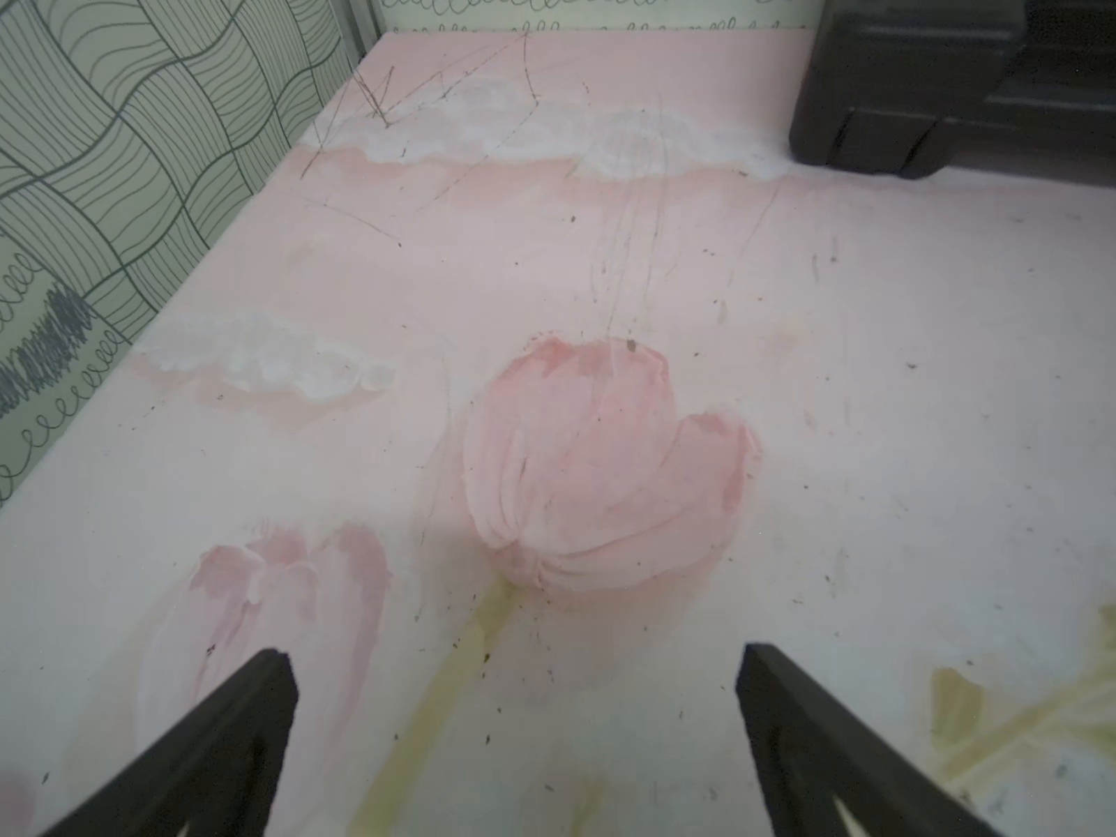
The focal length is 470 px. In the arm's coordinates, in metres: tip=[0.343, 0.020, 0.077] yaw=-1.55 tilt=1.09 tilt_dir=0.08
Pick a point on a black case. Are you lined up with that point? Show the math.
Black case: at (986, 86)
Spot straight below the gripper: (545, 706)
Offset right in the picture ≈ 0.200 m
Offset up in the picture ≈ 0.202 m
Picture right, in the arm's axes = (cos(yaw), sin(yaw)) = (cos(-1.55), sin(-1.55)) = (0.021, -1.000)
Picture up, in the arm's axes = (-sin(yaw), cos(yaw)) = (1.000, 0.021)
Move = offset right * picture right + offset up * picture up = 0.200 * (0.021, -1.000) + 0.202 * (1.000, 0.021) = (0.206, -0.196) m
Goal = tip + move = (0.343, 0.020) + (0.206, -0.196) = (0.549, -0.176) m
Length of the move = sqrt(0.206^2 + (-0.196)^2) = 0.284 m
Lined up (within 0.02 m)? 0.284 >= 0.02, so no
